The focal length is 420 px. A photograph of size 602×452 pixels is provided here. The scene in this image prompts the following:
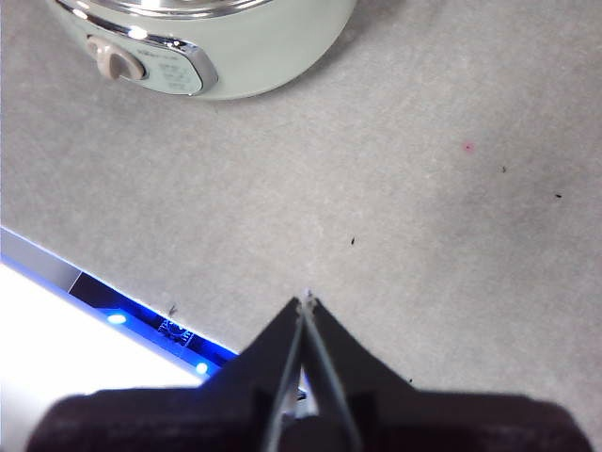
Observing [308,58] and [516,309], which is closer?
[308,58]

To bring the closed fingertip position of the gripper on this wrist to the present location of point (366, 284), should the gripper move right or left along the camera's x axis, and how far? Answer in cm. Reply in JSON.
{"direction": "right", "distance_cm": 4.9}

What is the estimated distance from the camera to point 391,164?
1.237 feet

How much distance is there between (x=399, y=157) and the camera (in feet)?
1.24

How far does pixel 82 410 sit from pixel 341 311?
319mm

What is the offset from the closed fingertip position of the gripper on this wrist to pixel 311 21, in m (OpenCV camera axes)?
(0.001, -0.169, 0.168)

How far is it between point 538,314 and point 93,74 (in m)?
0.44

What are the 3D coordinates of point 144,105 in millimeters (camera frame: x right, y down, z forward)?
(-145, -105, 376)

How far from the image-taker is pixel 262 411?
0.07m

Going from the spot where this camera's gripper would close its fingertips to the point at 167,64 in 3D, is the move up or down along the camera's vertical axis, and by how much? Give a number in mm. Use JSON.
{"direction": "up", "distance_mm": 134}

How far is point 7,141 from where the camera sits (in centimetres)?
36.8

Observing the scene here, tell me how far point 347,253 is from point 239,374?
289 mm

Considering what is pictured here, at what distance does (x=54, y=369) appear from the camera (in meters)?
0.35

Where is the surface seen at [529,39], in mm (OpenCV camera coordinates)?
(203, -171, 391)

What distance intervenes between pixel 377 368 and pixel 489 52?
385 mm

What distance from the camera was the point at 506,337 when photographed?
363 millimetres

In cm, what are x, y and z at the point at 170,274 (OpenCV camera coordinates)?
(-11.7, 4.2, 36.1)

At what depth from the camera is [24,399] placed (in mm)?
343

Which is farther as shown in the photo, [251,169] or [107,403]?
[251,169]

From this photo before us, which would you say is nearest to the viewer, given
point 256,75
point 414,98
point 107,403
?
point 107,403

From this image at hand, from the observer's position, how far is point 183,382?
0.35 meters

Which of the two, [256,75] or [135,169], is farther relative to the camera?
[135,169]

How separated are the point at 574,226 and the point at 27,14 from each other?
1.712 ft

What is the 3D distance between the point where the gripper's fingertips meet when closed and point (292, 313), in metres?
0.01

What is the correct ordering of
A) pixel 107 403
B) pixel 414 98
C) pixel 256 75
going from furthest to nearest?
pixel 414 98 → pixel 256 75 → pixel 107 403

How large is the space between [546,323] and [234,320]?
0.27 metres

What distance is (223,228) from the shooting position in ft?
1.21
